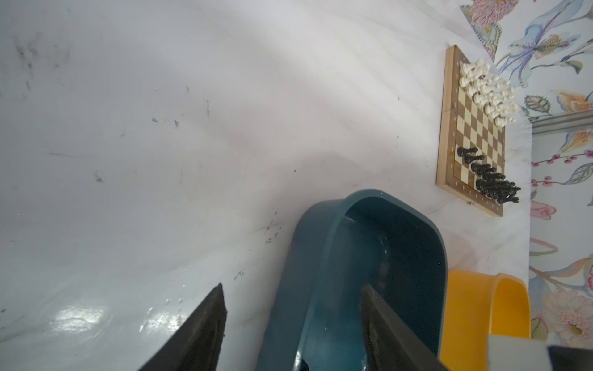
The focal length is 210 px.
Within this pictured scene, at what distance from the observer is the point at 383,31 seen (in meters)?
0.29

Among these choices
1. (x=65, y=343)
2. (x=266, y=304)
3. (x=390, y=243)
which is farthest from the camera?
(x=390, y=243)

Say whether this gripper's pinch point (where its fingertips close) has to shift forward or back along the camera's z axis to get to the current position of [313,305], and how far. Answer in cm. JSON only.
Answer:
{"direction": "forward", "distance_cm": 3.4}

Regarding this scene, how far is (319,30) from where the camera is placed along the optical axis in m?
0.23

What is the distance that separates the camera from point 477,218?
0.41m

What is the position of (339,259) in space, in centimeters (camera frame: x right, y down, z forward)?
(4.8, 7.9, 22.2)

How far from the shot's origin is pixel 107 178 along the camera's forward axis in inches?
5.24

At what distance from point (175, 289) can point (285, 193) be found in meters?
0.11

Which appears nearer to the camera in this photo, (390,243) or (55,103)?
(55,103)

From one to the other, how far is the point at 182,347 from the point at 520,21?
0.77 m

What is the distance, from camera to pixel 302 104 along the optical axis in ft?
0.70

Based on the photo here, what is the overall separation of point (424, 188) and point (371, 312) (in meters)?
0.29

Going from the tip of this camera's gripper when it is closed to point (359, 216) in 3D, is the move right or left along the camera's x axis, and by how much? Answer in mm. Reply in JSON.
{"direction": "right", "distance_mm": 73}

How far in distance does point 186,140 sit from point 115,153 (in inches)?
1.71

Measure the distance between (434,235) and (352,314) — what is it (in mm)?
116

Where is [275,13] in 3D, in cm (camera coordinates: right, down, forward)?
(-1.8, -15.2, 20.2)

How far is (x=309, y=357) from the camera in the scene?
0.20 metres

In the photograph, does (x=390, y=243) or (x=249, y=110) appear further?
(x=390, y=243)

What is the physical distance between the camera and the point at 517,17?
458mm

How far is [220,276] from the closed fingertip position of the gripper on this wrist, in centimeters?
9.2

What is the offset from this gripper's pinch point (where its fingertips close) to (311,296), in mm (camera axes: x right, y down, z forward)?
(12, 16, 34)

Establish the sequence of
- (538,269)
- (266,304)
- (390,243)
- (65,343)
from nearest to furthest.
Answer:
(65,343) < (266,304) < (390,243) < (538,269)

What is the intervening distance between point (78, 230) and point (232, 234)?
3.63 inches

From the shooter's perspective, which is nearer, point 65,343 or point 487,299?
point 65,343

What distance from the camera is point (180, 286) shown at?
5.92 inches

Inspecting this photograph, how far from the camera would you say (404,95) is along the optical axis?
0.995 feet

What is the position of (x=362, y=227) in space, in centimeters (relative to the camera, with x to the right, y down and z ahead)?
(7.9, 5.0, 24.0)
